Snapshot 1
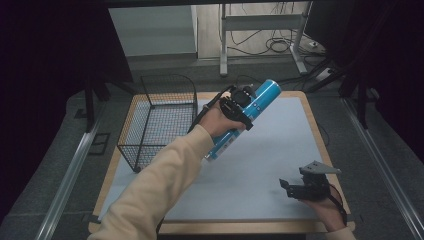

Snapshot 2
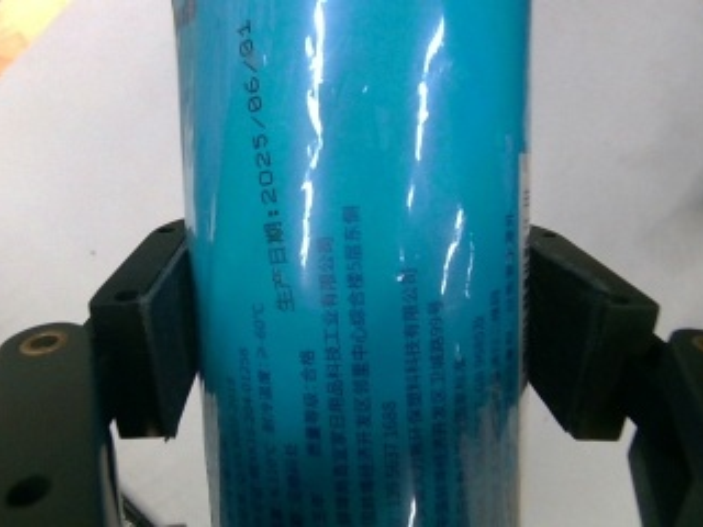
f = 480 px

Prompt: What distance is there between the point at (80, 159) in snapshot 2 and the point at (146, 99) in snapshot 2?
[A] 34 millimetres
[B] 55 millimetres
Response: [B] 55 millimetres

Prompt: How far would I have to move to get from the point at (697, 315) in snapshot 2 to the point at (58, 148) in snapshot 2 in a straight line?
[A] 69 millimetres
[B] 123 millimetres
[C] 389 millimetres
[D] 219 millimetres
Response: [C] 389 millimetres

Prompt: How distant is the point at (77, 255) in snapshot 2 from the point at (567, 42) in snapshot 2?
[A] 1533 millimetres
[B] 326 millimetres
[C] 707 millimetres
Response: [B] 326 millimetres

